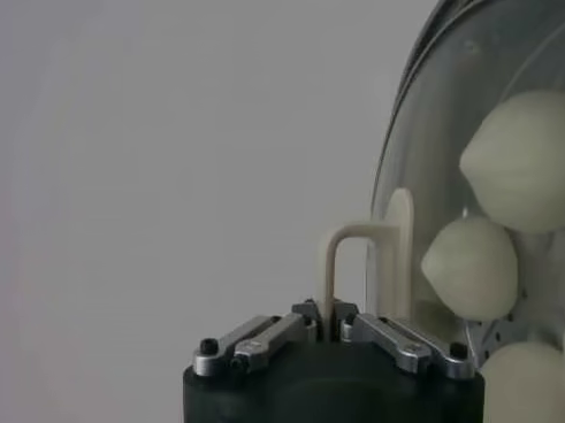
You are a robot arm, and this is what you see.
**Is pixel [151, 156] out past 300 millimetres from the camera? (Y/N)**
Y

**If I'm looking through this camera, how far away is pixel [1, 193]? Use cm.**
roughly 50.9 centimetres

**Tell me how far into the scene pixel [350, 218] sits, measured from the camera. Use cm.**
roughly 48.6 centimetres

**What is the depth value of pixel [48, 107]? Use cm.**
roughly 49.1 centimetres

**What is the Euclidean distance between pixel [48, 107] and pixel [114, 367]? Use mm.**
roughly 343 millimetres

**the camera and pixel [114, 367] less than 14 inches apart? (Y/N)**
N

